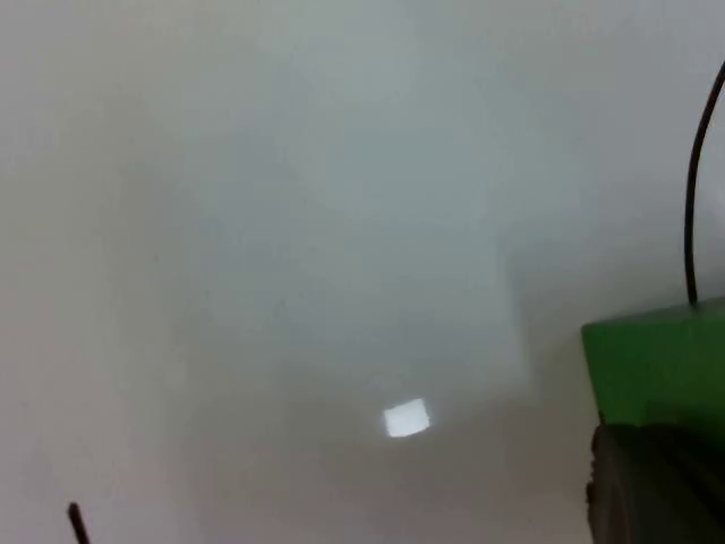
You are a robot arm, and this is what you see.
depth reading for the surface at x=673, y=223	156mm.
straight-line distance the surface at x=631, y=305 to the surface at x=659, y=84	52mm.
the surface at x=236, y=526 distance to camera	129mm.
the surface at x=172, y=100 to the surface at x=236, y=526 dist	82mm.
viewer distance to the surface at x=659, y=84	160mm.
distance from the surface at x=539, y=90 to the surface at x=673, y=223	42mm.
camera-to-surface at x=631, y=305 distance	152mm.
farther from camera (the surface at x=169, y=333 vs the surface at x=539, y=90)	The surface at x=539, y=90.
